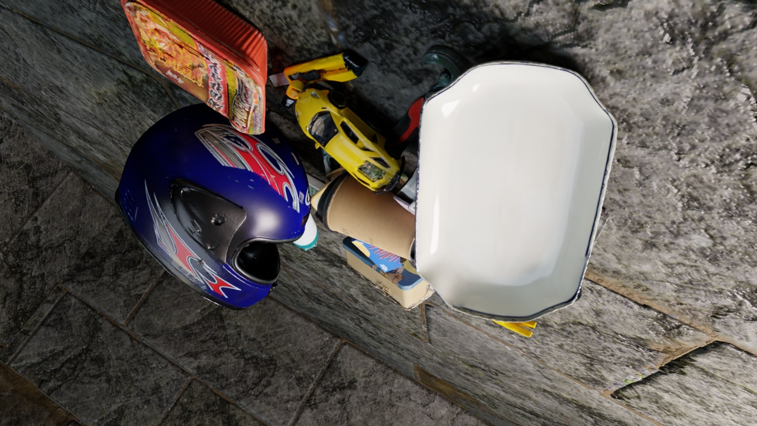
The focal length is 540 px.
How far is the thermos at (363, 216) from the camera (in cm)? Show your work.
Edge pixels: (314, 195), (413, 240)
Real size across the view ≈ 14.2 cm
Size in the image = √((413 − 314)² + (240 − 195)²) = 109 px
Depth = focal length × real size / size in the image = 540 × 14.2 / 109 = 70.3 cm
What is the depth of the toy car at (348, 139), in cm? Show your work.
Edge pixels: (300, 94), (396, 184)
Real size across the view ≈ 15.6 cm
Size in the image = √((396 − 300)² + (184 − 94)²) = 132 px
Depth = focal length × real size / size in the image = 540 × 15.6 / 132 = 63.8 cm
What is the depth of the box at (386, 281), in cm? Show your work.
Edge pixels: (345, 237), (427, 299)
Real size across the view ≈ 17.3 cm
Size in the image = √((427 − 345)² + (299 − 237)²) = 103 px
Depth = focal length × real size / size in the image = 540 × 17.3 / 103 = 90.7 cm
